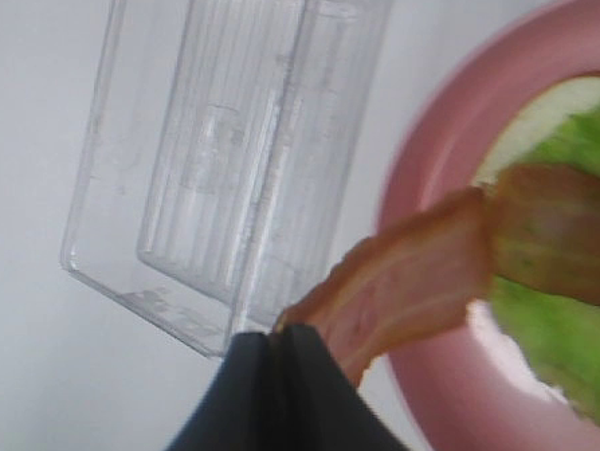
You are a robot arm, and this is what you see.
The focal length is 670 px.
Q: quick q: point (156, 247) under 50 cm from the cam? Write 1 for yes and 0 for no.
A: 1
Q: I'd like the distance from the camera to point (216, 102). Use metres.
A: 0.373 m
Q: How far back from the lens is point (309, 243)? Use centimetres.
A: 33.7 cm
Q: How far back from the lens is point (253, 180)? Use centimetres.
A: 35.9 cm
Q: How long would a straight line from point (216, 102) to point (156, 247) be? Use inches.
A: 3.7 in
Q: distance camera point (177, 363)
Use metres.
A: 0.389 m
